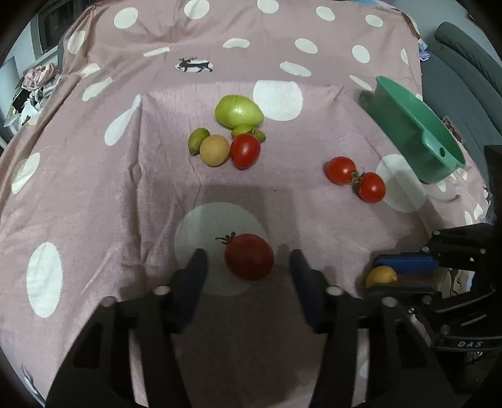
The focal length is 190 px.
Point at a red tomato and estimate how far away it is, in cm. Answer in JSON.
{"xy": [244, 149], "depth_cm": 15.2}
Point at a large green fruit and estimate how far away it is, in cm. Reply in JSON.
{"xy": [234, 111], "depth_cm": 17.0}
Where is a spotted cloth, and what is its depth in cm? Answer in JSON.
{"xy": [107, 203], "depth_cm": 11.0}
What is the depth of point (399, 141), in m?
0.186
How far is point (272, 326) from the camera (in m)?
0.106
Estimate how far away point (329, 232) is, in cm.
14.8
